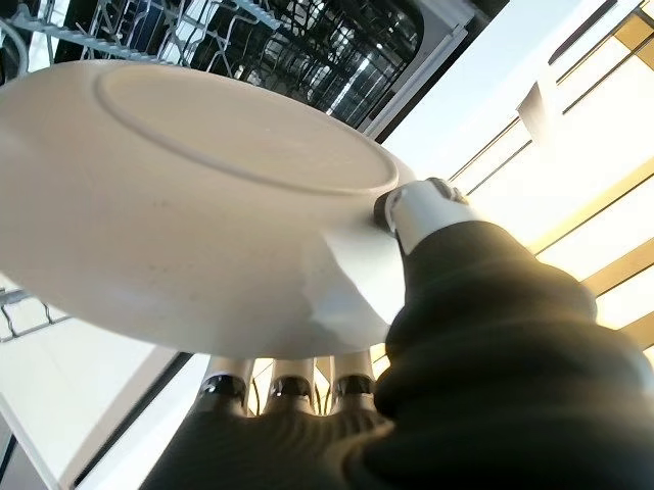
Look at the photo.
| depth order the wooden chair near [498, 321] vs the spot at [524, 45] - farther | Can't see any wooden chair. |
